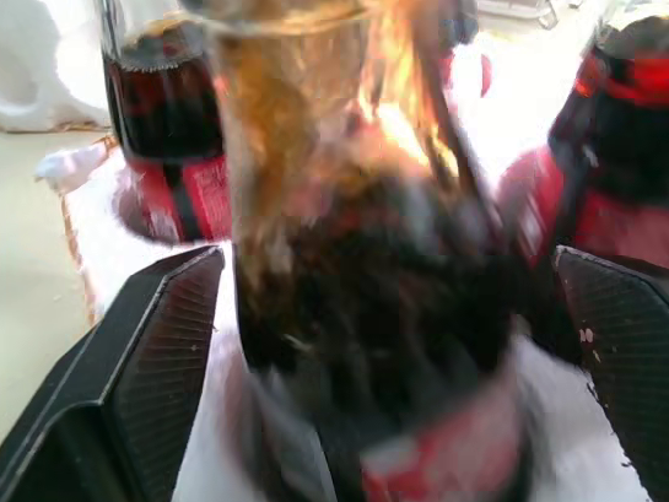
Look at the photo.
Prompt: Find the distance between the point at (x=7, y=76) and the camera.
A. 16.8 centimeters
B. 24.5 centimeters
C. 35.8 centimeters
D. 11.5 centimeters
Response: C

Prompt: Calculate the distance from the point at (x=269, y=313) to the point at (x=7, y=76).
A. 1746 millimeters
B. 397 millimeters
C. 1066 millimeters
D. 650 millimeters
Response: B

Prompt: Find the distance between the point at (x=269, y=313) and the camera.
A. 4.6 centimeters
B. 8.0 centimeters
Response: B

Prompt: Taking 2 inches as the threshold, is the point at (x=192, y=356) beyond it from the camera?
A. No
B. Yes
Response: B

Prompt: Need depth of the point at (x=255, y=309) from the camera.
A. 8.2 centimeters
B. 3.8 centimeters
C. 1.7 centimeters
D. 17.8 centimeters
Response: A

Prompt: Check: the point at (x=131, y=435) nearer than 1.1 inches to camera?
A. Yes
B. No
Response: B

